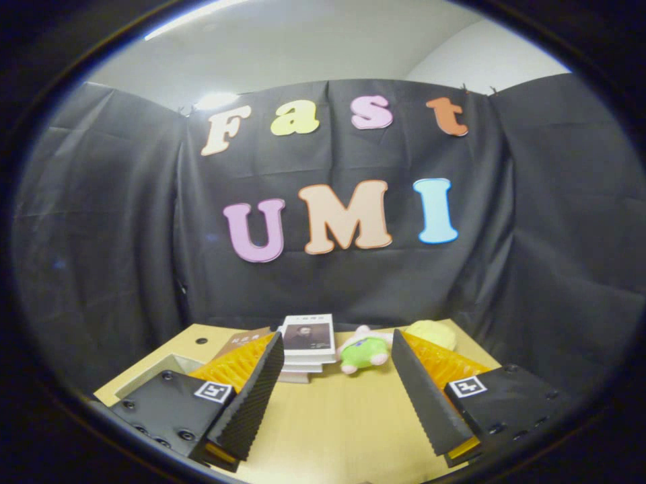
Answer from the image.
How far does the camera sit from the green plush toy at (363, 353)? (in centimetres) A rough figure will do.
51cm, roughly.
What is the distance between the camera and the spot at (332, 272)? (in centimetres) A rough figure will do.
The spot at (332, 272) sits about 93cm away.
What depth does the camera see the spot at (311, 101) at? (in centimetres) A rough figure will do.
Somewhere near 90cm.
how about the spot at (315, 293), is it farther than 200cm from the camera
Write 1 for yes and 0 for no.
0
